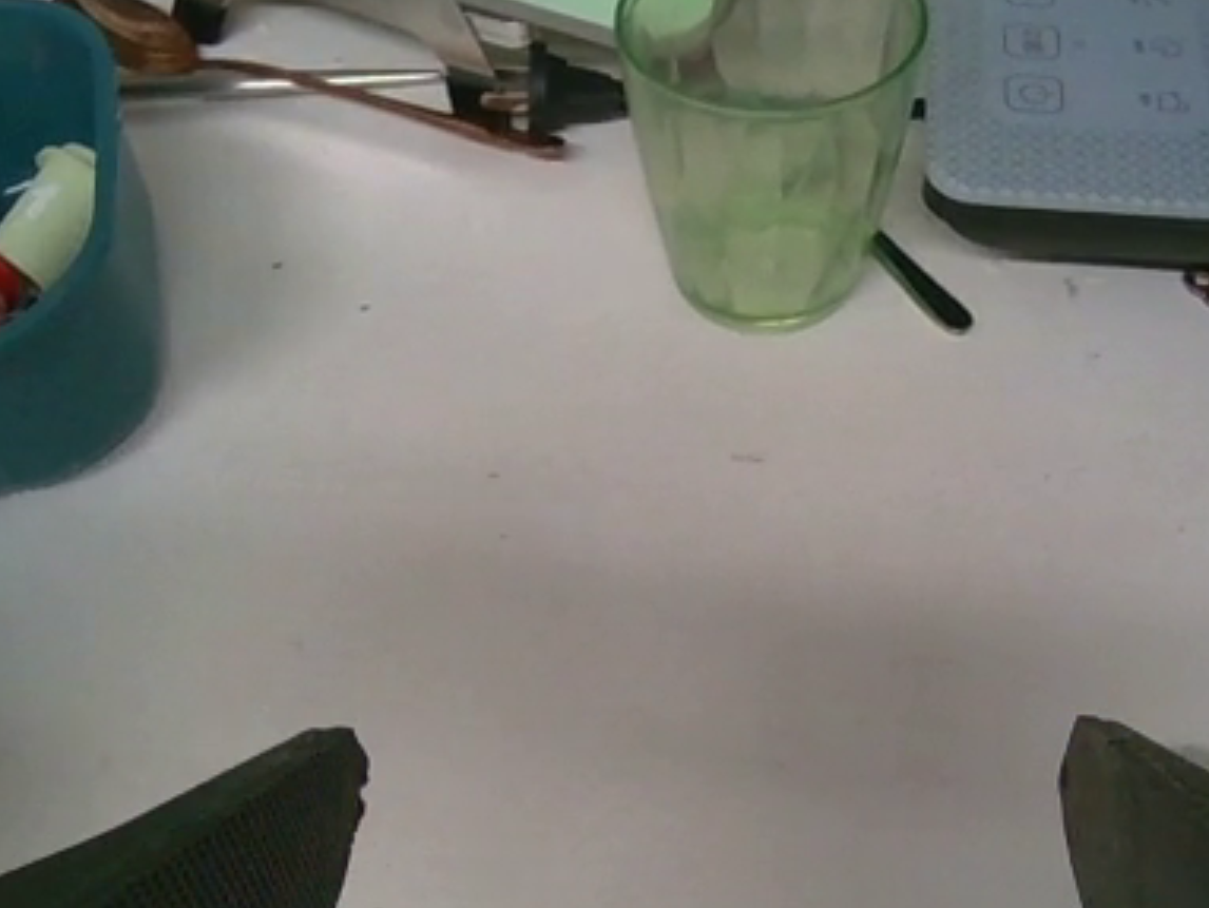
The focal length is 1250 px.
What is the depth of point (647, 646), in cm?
32.9
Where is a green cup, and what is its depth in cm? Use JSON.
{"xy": [770, 42], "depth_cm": 37.3}
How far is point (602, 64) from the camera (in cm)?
42.5
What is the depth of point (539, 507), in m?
0.355
